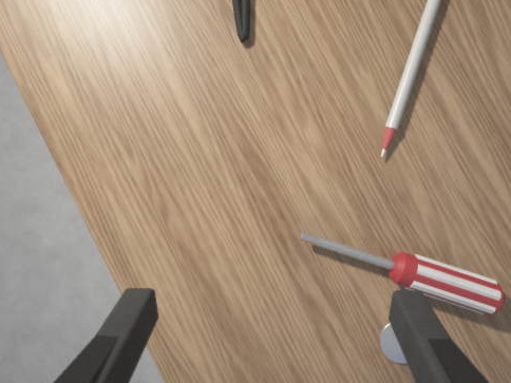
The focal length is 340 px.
Prompt: distance from camera to the screwdriver at (427, 276)?
Response: Somewhere near 174 mm.

Prompt: What distance is the pen at (416, 53) from the camera at?
Response: 186 mm, roughly.

Prompt: What is the distance between the screwdriver at (427, 276) and pixel (394, 346), measured point to point?
Response: Estimated: 50 mm.

Prompt: how far away is pixel (384, 302) from the camera in this shot
Response: Looks like 195 mm.

Prompt: Tell me if pixel (51, 184) is farther away than pixel (450, 10). Answer yes or no.
Response: yes

Prompt: Pixel (163, 285) — depth?
Response: That's 210 mm.

